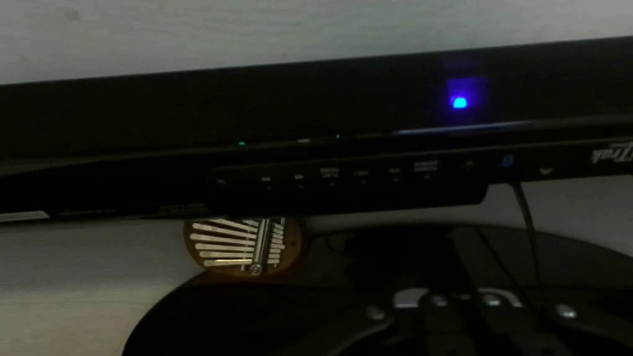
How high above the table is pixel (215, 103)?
6.2 centimeters

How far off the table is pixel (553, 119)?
8.5 centimeters

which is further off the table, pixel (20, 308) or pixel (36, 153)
pixel (36, 153)

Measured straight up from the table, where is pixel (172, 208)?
7.7 centimeters

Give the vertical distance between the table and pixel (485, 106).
7.6 centimeters

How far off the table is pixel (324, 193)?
8.1 centimeters

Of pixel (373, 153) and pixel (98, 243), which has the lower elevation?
pixel (98, 243)

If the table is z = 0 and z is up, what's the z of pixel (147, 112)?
6.4 centimeters

